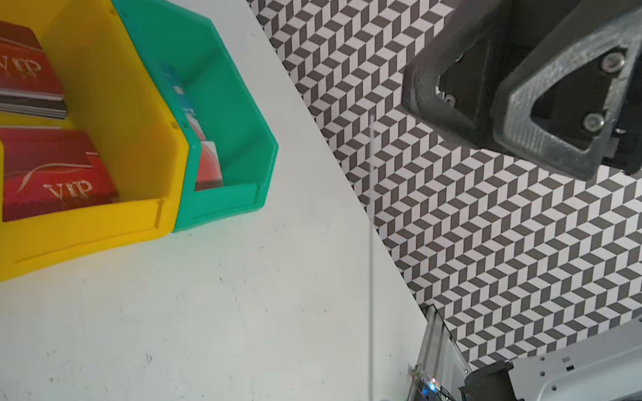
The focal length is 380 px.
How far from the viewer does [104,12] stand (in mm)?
287

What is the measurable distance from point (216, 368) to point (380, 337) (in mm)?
310

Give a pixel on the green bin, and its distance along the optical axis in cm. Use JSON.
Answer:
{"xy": [222, 205], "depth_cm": 35.5}

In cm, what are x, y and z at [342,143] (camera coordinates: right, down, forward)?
(5.2, -11.1, 79.6)

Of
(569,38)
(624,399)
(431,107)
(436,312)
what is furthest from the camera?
(436,312)

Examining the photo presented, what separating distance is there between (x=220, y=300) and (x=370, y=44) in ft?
1.863

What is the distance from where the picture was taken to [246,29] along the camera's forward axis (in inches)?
27.29

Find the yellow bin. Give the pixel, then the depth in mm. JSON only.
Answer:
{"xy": [70, 240], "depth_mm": 233}

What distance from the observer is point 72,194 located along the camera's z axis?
0.893 ft

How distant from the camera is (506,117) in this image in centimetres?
12.4

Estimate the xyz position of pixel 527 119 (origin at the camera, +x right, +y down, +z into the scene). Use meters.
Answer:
(0.072, -0.027, 0.128)

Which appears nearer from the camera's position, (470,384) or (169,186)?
(169,186)

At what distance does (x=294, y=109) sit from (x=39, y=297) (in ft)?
1.712

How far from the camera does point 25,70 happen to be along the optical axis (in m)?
0.279

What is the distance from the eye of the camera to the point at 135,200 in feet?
0.889

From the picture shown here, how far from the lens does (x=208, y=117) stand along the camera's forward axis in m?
0.414

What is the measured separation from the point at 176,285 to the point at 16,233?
5.19 inches

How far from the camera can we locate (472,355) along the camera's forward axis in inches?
30.46

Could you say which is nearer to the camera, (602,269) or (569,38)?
(569,38)
